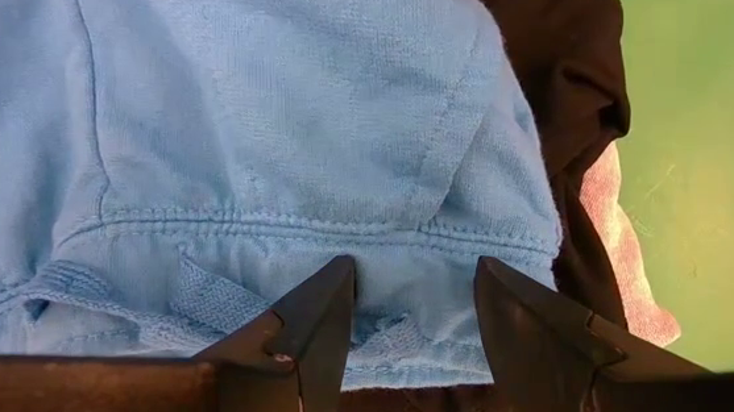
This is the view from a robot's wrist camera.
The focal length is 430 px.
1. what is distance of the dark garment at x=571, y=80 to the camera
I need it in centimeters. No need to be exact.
13cm.
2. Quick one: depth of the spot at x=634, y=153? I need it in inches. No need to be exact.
8in.
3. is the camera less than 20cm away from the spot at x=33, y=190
Yes.
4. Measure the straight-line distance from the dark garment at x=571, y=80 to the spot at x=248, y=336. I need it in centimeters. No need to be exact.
12cm.
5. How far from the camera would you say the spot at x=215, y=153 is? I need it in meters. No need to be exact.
0.11m.
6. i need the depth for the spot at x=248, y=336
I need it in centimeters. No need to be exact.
7cm.
